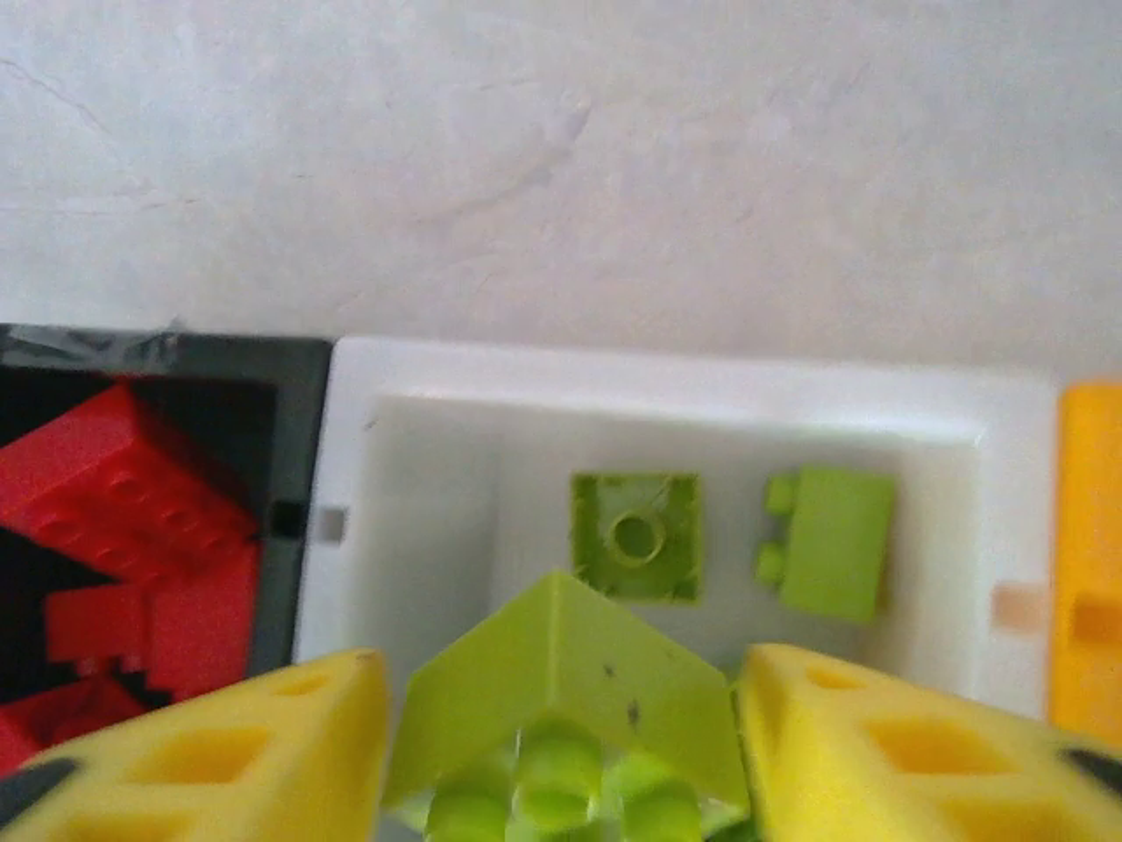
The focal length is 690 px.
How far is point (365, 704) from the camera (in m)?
0.082
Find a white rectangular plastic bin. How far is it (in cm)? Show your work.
Location: (684, 372)
Edges: (310, 519), (1049, 556)
Apparent size = sqrt((1049 - 310)**2 + (556 - 519)**2) = 740 px
Real size ~ 12.0 cm
Depth = focal length * real size / apparent size = 690 * 12.0 / 740 = 11.2 cm
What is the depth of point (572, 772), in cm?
6.9
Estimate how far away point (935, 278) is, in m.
0.179
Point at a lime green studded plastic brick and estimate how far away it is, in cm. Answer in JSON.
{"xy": [558, 674], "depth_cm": 7.5}
